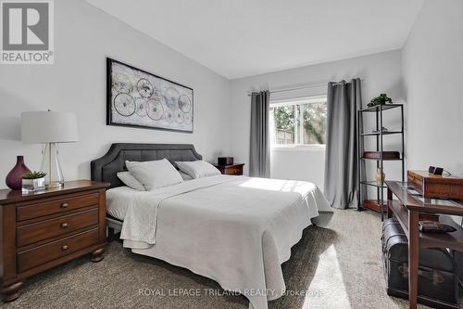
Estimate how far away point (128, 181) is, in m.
2.422
